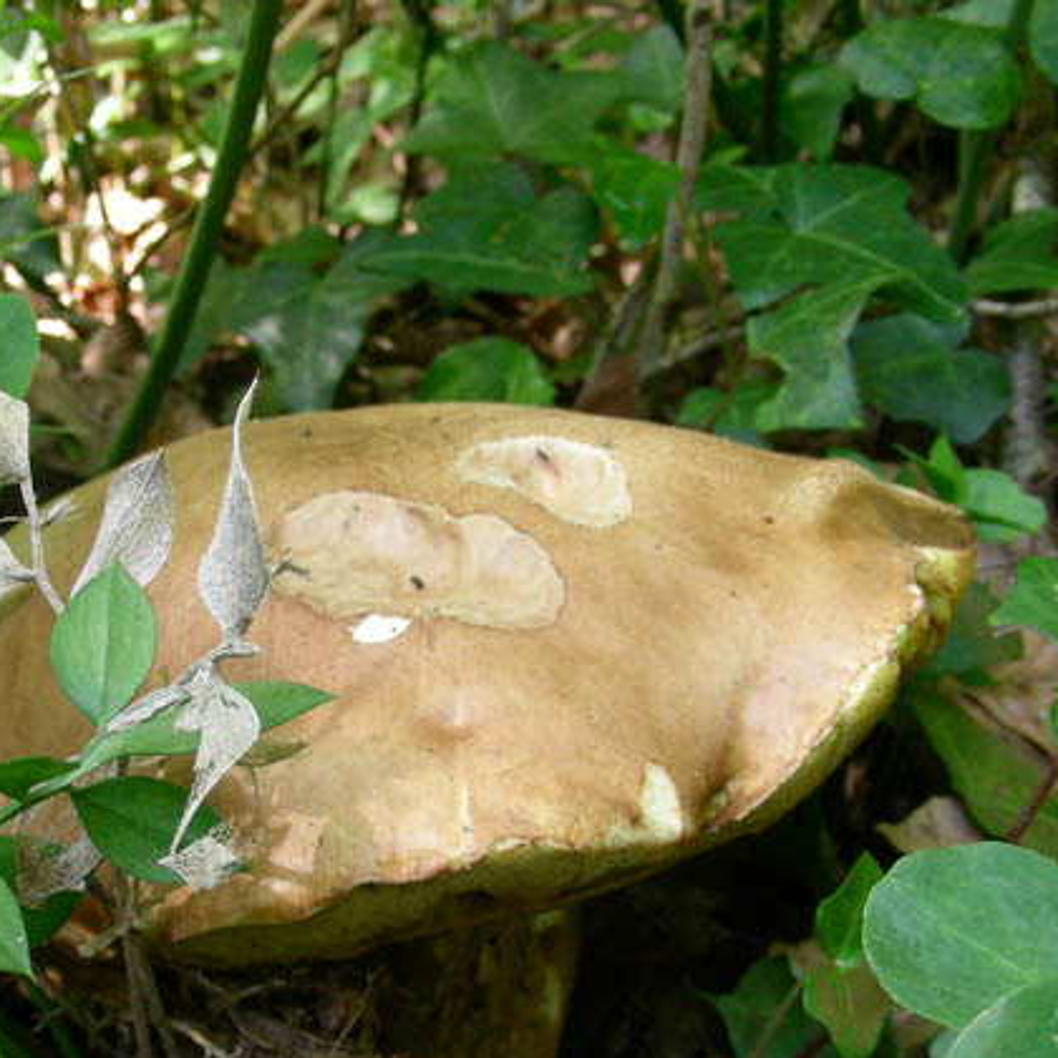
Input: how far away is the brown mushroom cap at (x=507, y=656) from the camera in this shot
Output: 29.1 cm.
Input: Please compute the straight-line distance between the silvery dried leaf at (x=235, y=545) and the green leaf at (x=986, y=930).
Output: 10.8 cm.
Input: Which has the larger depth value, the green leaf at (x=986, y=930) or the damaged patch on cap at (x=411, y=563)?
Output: The damaged patch on cap.
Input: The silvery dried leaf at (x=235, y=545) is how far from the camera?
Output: 23.4 cm.
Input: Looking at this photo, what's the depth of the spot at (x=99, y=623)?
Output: 24.1 cm.
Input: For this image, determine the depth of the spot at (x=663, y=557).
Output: 31.1 cm.
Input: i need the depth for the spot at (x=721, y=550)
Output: 31.4 cm.
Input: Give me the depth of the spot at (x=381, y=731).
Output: 28.5 cm.
